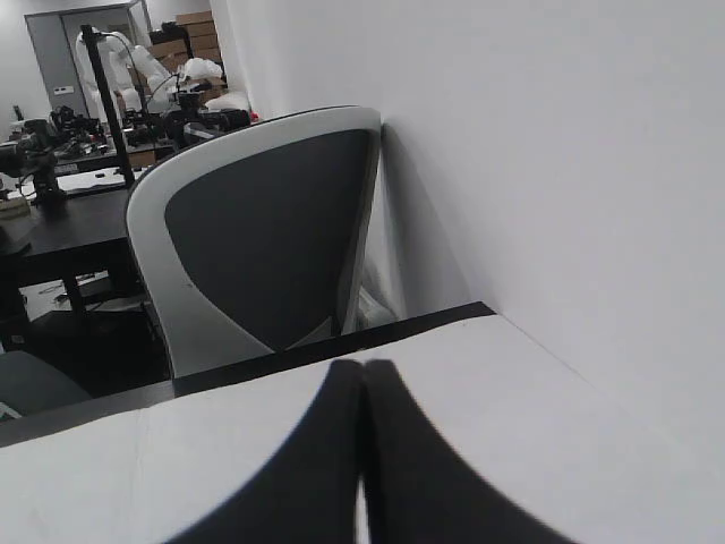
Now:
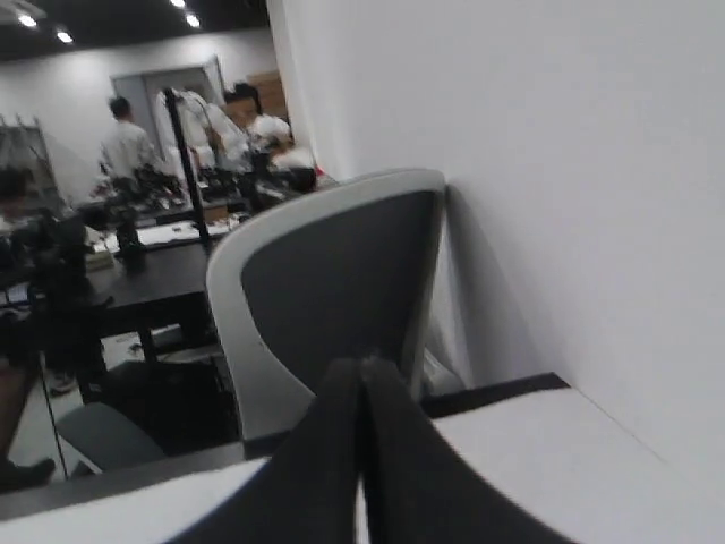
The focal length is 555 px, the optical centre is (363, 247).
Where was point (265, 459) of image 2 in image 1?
[197, 397]
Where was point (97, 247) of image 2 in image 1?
[12, 194]
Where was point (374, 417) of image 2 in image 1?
on the gripper
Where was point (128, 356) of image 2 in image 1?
[53, 307]
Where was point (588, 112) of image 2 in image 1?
[518, 41]
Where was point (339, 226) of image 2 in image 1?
[270, 163]
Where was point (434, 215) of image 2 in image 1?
[370, 155]
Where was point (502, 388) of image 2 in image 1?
[433, 318]
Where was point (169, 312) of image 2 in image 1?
[94, 258]
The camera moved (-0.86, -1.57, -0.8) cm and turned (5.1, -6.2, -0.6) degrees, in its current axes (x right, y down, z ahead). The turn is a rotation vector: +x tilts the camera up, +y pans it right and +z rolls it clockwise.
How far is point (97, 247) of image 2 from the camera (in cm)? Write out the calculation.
In image 1: (12, 194)
Lens distortion: small
Corrected for the turn = (12, 194) rotated by (-5.1, 6.2, 0.6) degrees = (93, 242)
Shift in y = 242 - 247 = -5 px, too small to triangulate
Estimated depth ≈ 196.6 cm
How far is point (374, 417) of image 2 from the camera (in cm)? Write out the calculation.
In image 1: it moves with the camera, so can't triangulate
Estimated depth ≈ 9.4 cm
